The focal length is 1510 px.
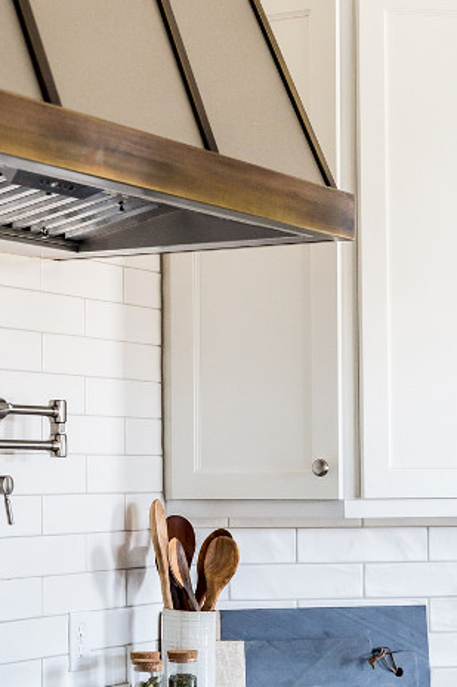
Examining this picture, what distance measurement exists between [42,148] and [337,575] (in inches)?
70.8

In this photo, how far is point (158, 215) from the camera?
247 centimetres

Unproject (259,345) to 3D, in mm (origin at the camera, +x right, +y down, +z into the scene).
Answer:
(64, 5, 3101)

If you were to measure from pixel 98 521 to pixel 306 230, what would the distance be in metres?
0.93

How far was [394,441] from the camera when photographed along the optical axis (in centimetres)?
301

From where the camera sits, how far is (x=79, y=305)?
2.96 meters

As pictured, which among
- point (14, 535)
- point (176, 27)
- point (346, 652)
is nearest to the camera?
point (176, 27)

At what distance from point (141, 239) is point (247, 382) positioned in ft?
2.10

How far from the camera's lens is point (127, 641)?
3.08 m

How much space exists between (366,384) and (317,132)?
518mm

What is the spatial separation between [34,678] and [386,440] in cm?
83

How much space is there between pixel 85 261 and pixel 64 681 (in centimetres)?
82

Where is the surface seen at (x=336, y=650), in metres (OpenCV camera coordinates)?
(0.23, 0.66, 3.21)

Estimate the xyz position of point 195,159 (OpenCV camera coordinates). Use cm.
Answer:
(-4, -25, 207)

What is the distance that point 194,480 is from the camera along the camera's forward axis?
3139 millimetres

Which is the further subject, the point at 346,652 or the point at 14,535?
the point at 346,652

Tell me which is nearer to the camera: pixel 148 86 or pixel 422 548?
pixel 148 86

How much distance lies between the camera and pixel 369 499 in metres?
3.00

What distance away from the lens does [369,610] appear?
3320 mm

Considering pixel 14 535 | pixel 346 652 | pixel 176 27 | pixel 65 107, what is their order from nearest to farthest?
pixel 65 107, pixel 176 27, pixel 14 535, pixel 346 652

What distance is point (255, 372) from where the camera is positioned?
122 inches

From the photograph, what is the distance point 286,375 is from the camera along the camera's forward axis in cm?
307
